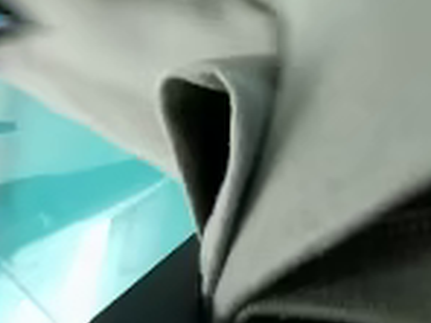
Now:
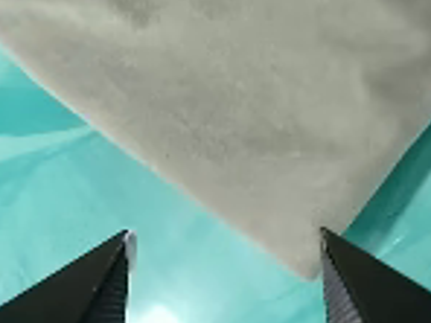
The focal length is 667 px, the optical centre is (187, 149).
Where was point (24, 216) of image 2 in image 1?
[36, 222]
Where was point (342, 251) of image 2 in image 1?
on the gripper
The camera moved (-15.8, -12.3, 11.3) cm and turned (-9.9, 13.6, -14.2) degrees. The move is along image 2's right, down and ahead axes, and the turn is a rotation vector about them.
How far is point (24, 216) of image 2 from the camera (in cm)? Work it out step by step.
Same point in image 1: (36, 222)
Lens distortion: small
Corrected for the turn = (36, 222) rotated by (9.9, -13.6, 14.2) degrees = (-143, 45)
Disparity in y = 45 - 216 = -171 px
Pixels from centre = 45 - 149 = -104 px
Depth = (focal length × move down - pixels from centre × move ahead) / disparity = (667 × (-12.3) - (-104) × 11.3) / (-171) = (-8204.1 - (-1175.2)) / (-171) = -7028.9 / (-171) = 41.1 cm
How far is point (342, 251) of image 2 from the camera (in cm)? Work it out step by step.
Same point in image 1: it moves with the camera, so can't triangulate
Estimated depth ≈ 14.8 cm
